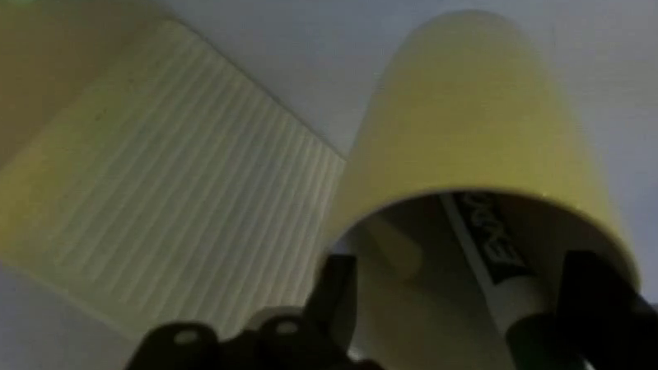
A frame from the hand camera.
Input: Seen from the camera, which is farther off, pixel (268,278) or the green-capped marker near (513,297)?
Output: pixel (268,278)
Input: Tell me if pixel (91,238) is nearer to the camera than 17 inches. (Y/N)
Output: Y
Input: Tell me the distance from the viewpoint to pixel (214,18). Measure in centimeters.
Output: 29.9
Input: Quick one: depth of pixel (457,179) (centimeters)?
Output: 13.4
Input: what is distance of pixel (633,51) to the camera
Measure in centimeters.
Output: 25.9
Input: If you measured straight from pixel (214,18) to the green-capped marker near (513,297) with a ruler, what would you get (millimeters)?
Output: 205
